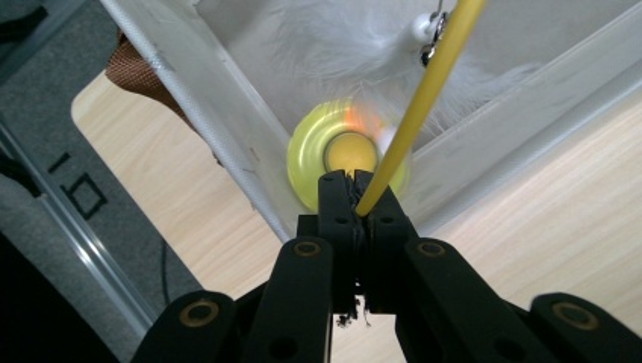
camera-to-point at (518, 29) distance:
0.317 meters
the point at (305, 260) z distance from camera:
0.071 meters
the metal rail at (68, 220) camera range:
1.068 meters
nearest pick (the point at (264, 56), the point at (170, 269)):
the point at (264, 56)
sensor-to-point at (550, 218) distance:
0.337 meters
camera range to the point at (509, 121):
0.226 meters
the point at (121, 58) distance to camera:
0.175 meters
